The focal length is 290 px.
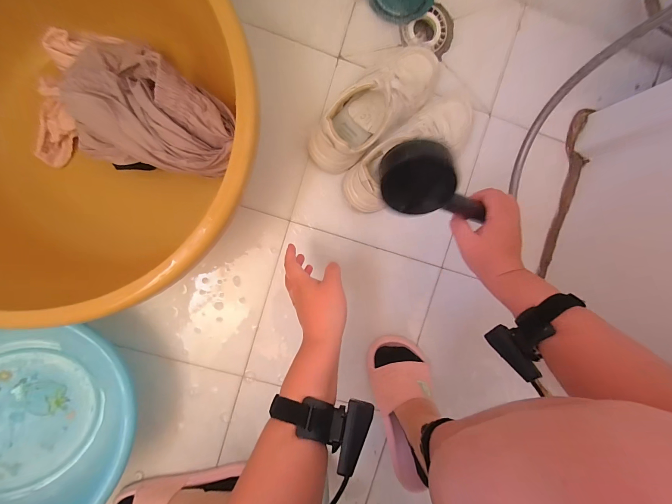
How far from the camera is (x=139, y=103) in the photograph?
0.385 metres

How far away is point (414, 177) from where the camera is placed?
31.8 cm

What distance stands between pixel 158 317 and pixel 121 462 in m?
0.207

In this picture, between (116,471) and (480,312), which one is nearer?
(116,471)

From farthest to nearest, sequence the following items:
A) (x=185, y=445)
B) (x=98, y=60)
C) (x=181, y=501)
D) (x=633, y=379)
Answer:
1. (x=185, y=445)
2. (x=181, y=501)
3. (x=98, y=60)
4. (x=633, y=379)

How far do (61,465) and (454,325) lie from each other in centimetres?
69.9

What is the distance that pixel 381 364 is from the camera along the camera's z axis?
0.531 metres

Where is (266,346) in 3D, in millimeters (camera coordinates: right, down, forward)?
(-128, 173, 537)

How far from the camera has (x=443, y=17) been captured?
0.524m

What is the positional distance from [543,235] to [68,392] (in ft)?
2.941

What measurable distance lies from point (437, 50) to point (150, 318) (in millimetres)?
695

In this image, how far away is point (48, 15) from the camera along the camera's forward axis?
1.350 feet

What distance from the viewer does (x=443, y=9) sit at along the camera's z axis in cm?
51.9

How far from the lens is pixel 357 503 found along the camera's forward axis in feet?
1.868

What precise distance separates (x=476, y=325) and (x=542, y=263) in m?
0.175

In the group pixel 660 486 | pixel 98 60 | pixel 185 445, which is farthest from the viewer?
pixel 185 445

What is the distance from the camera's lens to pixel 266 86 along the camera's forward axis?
50.4 cm

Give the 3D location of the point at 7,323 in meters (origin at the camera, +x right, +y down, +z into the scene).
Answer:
(-0.337, 0.073, 0.299)

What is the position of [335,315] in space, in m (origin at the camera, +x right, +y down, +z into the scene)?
(-0.001, 0.076, 0.346)

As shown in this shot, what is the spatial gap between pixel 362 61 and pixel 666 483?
23.42 inches

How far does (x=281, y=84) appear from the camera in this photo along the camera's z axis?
1.669ft

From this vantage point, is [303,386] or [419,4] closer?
[303,386]

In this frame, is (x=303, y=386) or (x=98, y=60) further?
(x=98, y=60)
